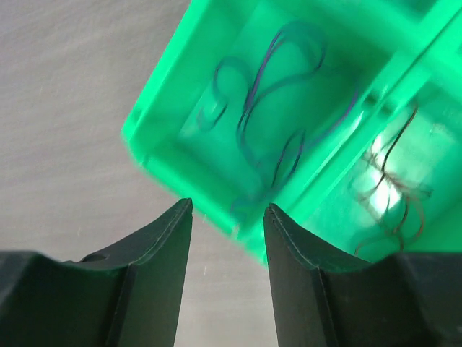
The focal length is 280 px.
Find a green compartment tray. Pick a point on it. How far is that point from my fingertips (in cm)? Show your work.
Where the fingertips would meet: at (226, 207), depth ≈ 14.9 cm
Green compartment tray: at (178, 131), depth ≈ 25.7 cm
Forward = object depth - fingertip depth = 25.7 - 14.9 = 10.8 cm
Right of the fingertips ≈ -4.6 cm
Down from the fingertips ≈ -5.5 cm
Total distance = √(forward² + right² + down²) = √(10.8² + (-4.6)² + (-5.5)²) = 13.0 cm
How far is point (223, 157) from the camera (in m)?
0.254
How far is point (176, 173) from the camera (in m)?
0.232
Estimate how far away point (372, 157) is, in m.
0.225
